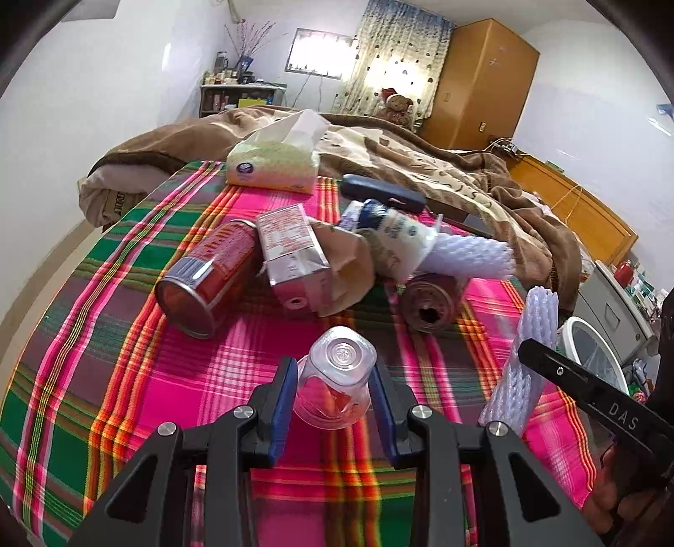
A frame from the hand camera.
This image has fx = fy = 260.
Query: whats closer to the camera the spot at pixel [356, 418] or the spot at pixel [469, 92]
Result: spot at pixel [356, 418]
Query: I want to know how far the spot at pixel [112, 294] is from the camera. Measure in centimetres. Digits only.
Result: 15.7
Query: What's the range from the camera to the spot at pixel [328, 364]? Measure in centimetres. Digits only.
Result: 9.8
Query: Quick check: how far is the spot at pixel [469, 92] from the spot at pixel [356, 418]? Measure in centimetres. Digits only.
Result: 225.9
Query: Let me know the depth of the spot at pixel [296, 227]. Measure in centimetres. Digits only.
Result: 17.9
Query: Range to the spot at pixel [376, 113]? Measure in centimetres. Digits only.
Result: 221.6
Query: distance camera the spot at pixel [331, 102]
Measure in centimetres. Digits only.
Result: 217.8
